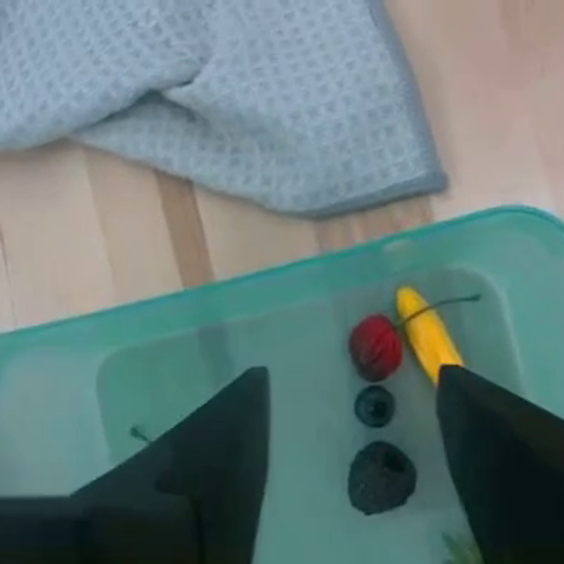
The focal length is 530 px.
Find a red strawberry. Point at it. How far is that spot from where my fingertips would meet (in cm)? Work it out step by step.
Where the fingertips would meet: pixel (355, 384), depth ≈ 10.9 cm
Red strawberry: pixel (376, 344), depth ≈ 19.1 cm
Ahead = object depth − fingertip depth = 19.1 − 10.9 = 8.2 cm
Right of the fingertips ≈ 1.6 cm
Down from the fingertips ≈ -0.1 cm
Straight-line distance = √(ahead² + right² + down²) = √(8.2² + 1.6² + (-0.1)²) = 8.4 cm
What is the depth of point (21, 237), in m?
0.226
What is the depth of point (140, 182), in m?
0.219
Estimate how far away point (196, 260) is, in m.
0.215
